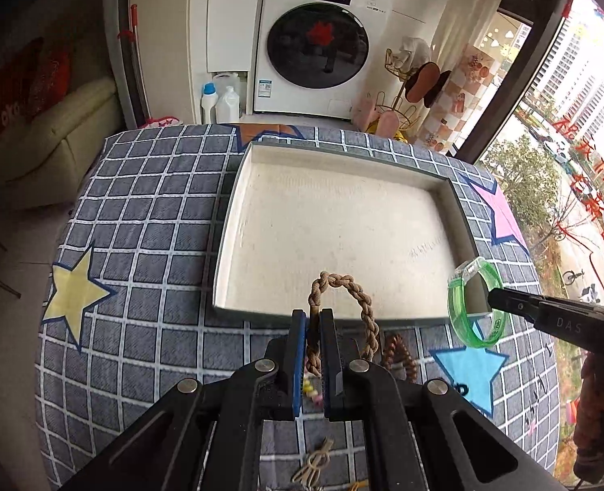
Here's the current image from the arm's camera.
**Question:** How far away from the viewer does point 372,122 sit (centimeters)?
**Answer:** 121.8 cm

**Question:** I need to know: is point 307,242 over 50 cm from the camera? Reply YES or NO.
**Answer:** NO

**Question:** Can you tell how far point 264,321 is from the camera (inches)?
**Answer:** 8.2 in

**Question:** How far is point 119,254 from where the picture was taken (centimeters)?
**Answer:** 22.9 cm

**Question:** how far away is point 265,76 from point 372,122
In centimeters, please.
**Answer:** 63.1 cm

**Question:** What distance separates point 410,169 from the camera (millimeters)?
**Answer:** 317 mm

